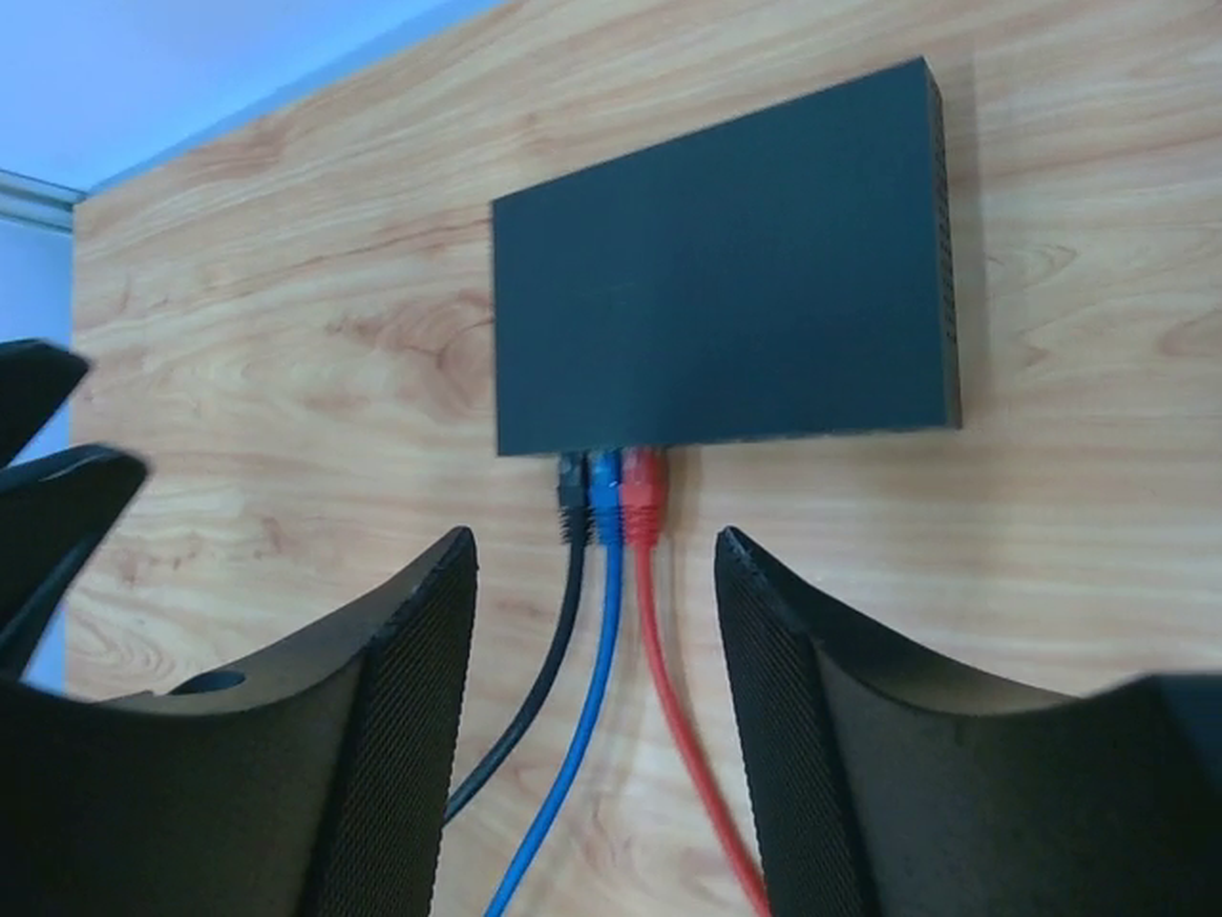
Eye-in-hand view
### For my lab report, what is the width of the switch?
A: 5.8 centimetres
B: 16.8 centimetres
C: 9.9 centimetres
C

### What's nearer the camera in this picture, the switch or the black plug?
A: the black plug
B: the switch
B

